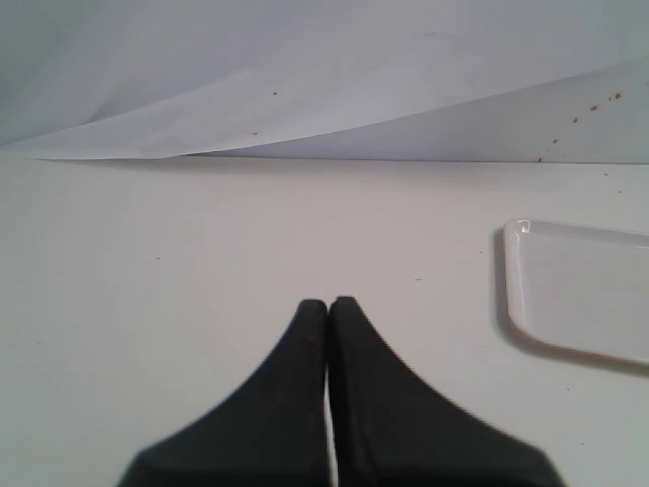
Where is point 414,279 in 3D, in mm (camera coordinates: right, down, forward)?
(83, 53, 452)

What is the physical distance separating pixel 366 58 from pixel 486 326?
1.102ft

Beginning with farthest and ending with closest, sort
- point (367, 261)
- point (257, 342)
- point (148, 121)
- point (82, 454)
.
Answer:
point (148, 121) > point (367, 261) > point (257, 342) > point (82, 454)

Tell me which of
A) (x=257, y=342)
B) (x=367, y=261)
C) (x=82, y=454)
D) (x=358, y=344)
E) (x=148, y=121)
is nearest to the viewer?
(x=358, y=344)

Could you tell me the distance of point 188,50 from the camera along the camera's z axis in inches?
23.16

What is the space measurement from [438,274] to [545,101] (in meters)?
0.31

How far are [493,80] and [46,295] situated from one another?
0.51m

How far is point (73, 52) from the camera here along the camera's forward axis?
0.60 meters

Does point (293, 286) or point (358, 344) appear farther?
point (293, 286)

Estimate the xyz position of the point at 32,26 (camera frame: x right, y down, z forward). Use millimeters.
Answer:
(-337, -226, 587)

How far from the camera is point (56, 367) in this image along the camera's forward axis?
0.36 m

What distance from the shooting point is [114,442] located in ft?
1.01

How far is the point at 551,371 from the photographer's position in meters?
0.36

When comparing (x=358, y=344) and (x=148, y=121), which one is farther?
(x=148, y=121)

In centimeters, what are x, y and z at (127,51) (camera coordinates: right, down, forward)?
(-23.0, -20.0, 59.4)

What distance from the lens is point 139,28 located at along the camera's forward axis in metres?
0.58

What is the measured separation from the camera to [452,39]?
1.842ft

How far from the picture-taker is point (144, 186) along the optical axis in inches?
24.37

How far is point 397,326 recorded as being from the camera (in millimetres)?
398

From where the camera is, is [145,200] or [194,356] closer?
[194,356]

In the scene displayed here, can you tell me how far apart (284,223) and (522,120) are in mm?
342

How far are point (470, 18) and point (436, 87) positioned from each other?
0.08 meters

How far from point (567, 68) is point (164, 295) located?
49.6 cm
